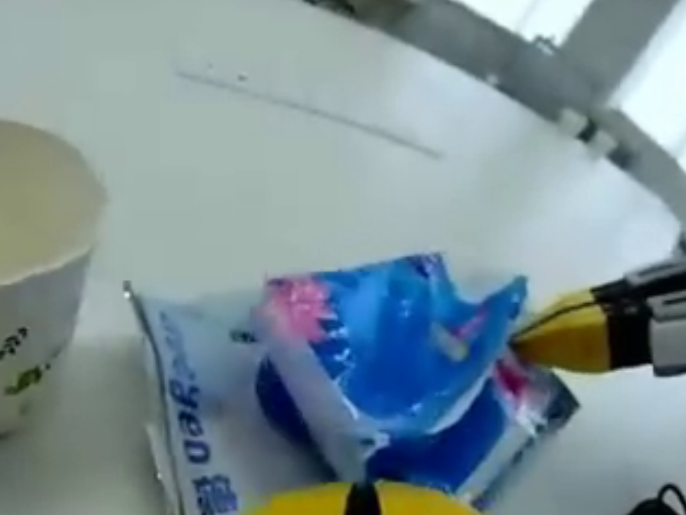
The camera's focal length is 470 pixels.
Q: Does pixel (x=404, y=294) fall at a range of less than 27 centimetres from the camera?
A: Yes
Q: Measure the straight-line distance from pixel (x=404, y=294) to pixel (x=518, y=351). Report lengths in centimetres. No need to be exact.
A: approx 6 centimetres
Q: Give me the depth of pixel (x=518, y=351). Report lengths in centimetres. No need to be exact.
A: Somewhere near 20 centimetres.
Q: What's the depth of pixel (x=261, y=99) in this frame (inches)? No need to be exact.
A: I'd say 16 inches.
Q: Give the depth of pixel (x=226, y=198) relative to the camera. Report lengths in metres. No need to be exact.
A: Its depth is about 0.27 metres.
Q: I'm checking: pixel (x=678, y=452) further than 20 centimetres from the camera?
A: Yes
